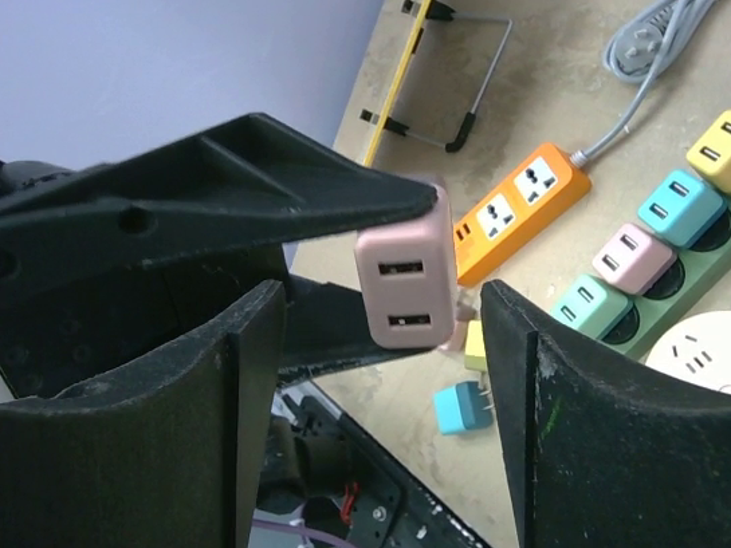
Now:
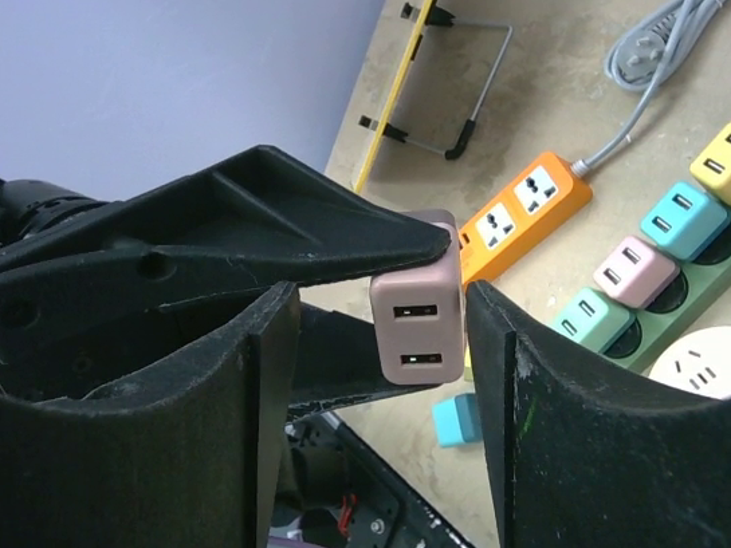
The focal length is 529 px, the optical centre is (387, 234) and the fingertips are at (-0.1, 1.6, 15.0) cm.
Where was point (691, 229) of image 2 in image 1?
[687, 216]
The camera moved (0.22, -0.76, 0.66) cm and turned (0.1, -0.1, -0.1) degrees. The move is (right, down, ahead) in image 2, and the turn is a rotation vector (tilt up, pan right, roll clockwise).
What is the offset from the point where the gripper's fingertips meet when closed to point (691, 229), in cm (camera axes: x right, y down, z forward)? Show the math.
Match in image 1: (687, 216)
Lens distortion: small
Corrected for the turn = (687, 216) rotated by (-0.1, 0.1, 0.1) degrees = (688, 217)
Parallax in y = 217 - 229 = -12 px
Pixels from centre = 217 - 234 = -17 px
Depth = (focal length * move down - pixels from centre * move ahead) / parallax = (529 * (-0.76) - (-17) * 0.66) / (-12) = (-402.04 - (-11.22)) / (-12) = -390.82 / (-12) = 32.6 cm
Right of the camera: about 19.0 cm
Down from the camera: about -0.3 cm
Offset = (right, down, depth) - fingertips = (19.0, -0.3, 32.6) - (-0.1, 1.6, 15.0) = (19.1, -1.9, 17.6) cm
Between the fingers? no
